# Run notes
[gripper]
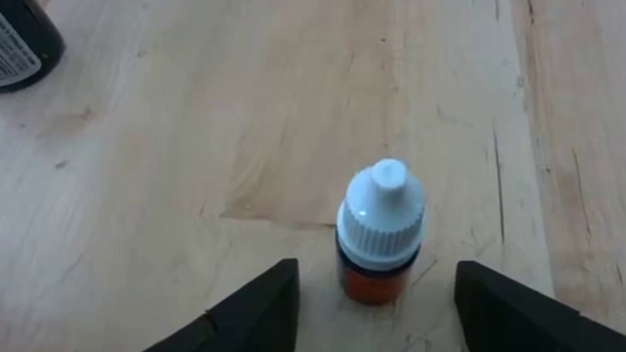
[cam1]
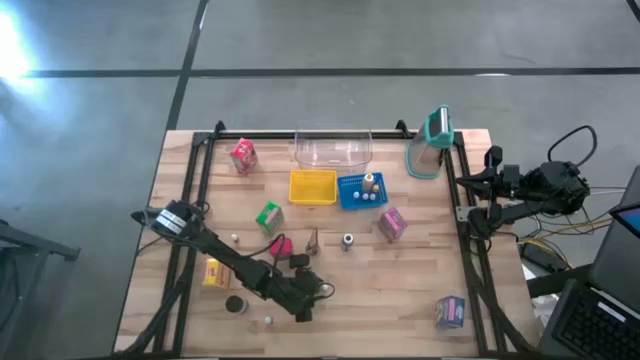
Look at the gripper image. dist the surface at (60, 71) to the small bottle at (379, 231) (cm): 13.6
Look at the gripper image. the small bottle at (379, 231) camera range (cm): 7.5
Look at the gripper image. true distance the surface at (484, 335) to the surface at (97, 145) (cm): 12.3
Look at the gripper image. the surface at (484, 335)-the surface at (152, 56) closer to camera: surface at (484, 335)
